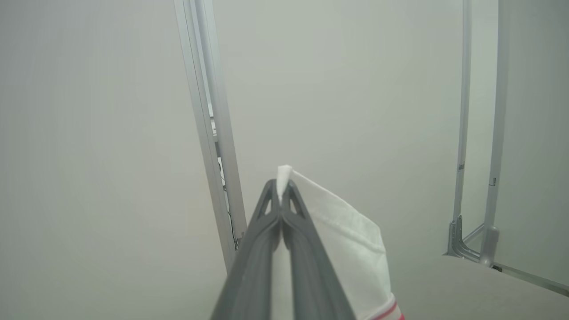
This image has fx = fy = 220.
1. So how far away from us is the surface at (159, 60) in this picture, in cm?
40.7
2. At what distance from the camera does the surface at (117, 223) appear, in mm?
410
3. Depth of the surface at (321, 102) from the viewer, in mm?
590
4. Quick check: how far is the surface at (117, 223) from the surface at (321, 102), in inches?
21.3
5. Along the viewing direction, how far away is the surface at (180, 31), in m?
0.405
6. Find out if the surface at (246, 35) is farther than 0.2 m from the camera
Yes
